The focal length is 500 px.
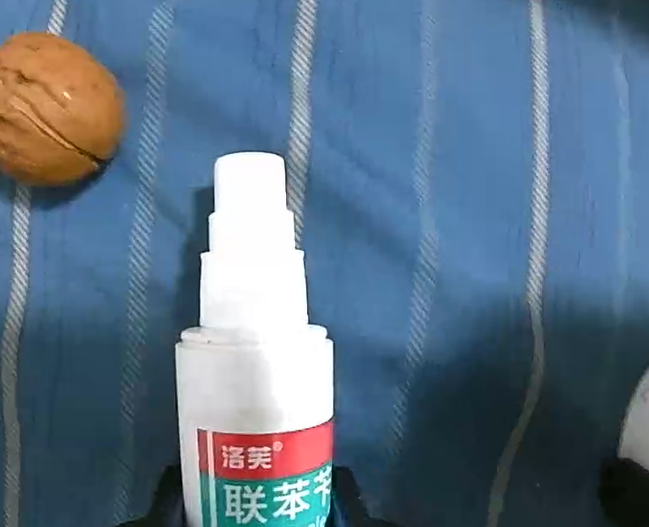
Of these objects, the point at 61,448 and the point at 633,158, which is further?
the point at 633,158

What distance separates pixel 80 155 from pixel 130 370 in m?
0.05

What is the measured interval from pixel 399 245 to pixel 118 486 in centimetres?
9.0

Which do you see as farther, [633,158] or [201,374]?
[633,158]

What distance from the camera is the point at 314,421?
8.8 centimetres

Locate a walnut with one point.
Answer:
[44, 106]

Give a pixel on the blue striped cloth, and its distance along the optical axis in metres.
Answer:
(454,164), 0.119 metres

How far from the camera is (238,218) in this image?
90mm

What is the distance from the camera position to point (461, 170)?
0.391ft

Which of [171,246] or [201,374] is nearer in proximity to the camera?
[201,374]

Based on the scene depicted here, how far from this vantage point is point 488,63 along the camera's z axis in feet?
0.40

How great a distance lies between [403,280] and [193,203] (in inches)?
2.02

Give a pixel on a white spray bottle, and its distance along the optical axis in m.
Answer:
(255, 447), 0.082 m

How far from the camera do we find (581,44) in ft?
0.41

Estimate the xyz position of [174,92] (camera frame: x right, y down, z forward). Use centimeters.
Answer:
(-3.4, -4.2, 11.0)

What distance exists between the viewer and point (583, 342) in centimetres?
12.3

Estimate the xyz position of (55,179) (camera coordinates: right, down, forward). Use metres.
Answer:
(-0.059, -0.021, 0.099)

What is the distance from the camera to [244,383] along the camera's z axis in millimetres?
83

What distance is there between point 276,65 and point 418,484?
0.11m

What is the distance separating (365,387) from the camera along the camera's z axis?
114 mm
